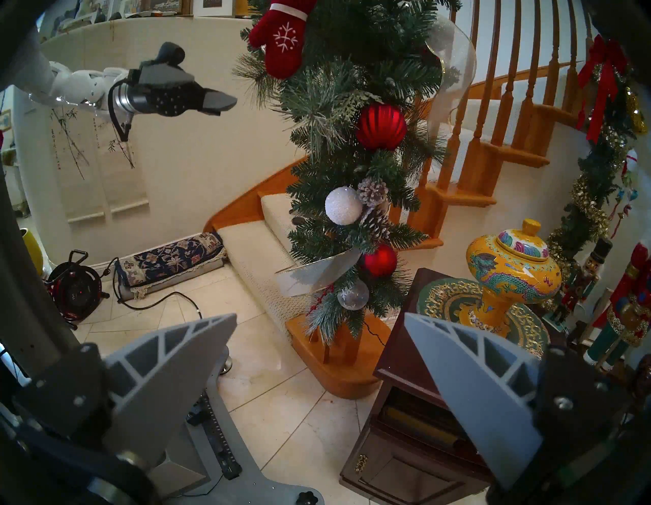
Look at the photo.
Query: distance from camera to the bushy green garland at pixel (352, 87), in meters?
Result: Approx. 0.323 meters
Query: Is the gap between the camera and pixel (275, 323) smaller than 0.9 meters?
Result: No
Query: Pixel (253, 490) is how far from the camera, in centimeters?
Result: Approx. 59.7 centimeters
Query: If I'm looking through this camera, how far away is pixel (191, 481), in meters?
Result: Approx. 0.573 meters
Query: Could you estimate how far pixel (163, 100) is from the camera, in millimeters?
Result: Approx. 319 millimeters
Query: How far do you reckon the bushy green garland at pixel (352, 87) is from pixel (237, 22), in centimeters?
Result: Approx. 157.1 centimeters
